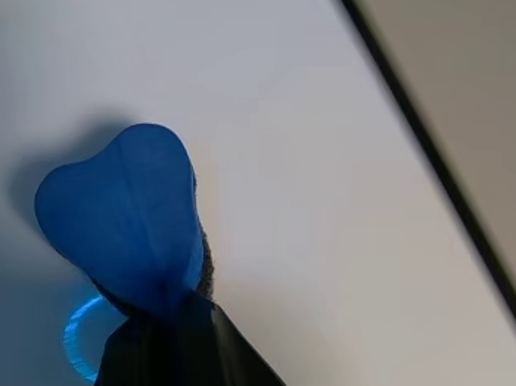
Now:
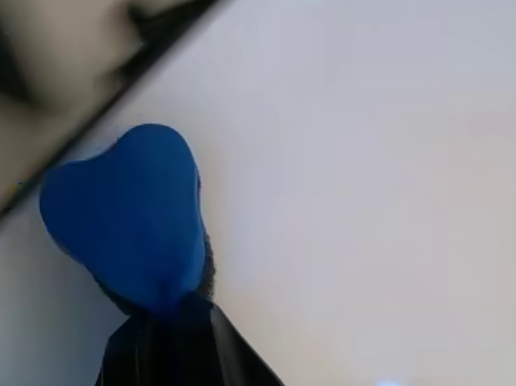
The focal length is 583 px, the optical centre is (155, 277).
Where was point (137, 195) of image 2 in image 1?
moved
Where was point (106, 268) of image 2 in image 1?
moved
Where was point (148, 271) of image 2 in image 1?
moved
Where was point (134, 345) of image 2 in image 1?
on the gripper
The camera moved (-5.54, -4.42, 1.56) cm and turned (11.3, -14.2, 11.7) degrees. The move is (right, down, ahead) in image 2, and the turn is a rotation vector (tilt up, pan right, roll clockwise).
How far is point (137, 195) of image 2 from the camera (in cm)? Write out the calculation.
Match in image 1: it moved, so can't triangulate
Depth by eye ≈ 12.7 cm
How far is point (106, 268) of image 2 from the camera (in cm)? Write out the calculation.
Match in image 1: it moved, so can't triangulate
Depth by eye ≈ 12.7 cm
